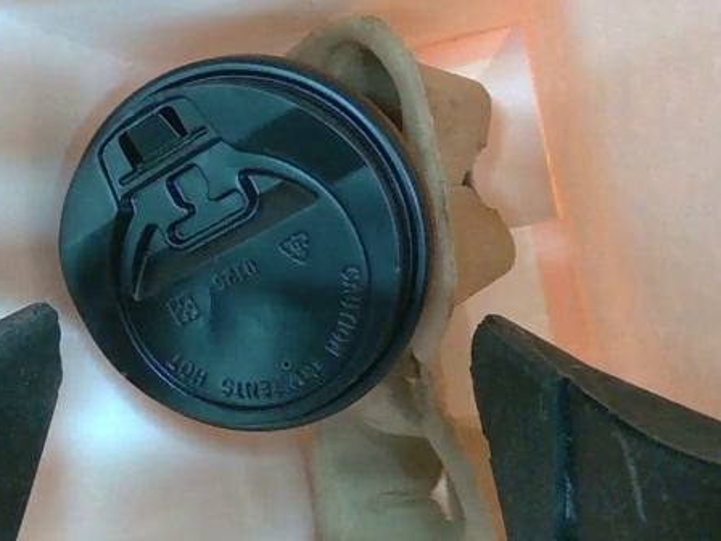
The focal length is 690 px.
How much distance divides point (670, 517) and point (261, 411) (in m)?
0.100

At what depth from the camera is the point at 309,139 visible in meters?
0.148

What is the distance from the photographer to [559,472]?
0.104 meters

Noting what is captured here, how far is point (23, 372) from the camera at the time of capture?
12.4 centimetres

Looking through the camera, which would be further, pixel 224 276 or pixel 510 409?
pixel 224 276

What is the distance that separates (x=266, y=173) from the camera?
0.494 feet

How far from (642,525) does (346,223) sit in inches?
3.36

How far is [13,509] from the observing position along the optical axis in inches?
4.77

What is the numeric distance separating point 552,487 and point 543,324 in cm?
14.5

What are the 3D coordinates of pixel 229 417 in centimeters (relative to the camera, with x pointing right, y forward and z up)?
(-3.1, 16.0, -3.4)

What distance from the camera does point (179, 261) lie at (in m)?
0.157

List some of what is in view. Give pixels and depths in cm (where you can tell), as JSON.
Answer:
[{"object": "tray", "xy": [457, 181]}, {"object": "coffee", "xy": [250, 243], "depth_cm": 15.4}]

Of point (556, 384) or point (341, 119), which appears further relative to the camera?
point (341, 119)

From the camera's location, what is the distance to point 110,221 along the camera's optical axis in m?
0.157

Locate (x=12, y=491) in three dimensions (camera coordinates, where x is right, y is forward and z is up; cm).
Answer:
(-6.3, 12.0, -4.0)

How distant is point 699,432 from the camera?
3.43 inches

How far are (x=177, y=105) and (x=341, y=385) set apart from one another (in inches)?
2.86

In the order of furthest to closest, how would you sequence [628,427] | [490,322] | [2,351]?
[490,322] → [2,351] → [628,427]
